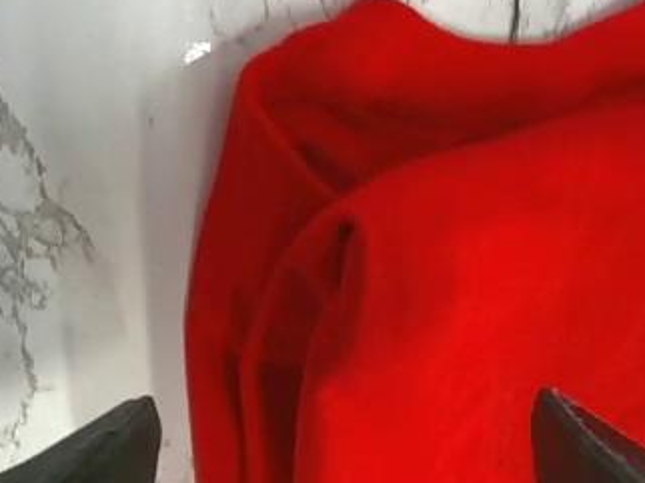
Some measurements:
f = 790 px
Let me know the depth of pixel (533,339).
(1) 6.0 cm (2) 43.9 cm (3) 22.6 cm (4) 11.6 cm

(3)

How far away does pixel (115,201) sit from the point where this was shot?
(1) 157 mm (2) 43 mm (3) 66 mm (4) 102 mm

(1)

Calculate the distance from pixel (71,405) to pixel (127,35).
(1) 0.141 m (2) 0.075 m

(2)

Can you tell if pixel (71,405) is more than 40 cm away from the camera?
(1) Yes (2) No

(2)

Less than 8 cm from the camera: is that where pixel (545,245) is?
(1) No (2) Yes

(1)

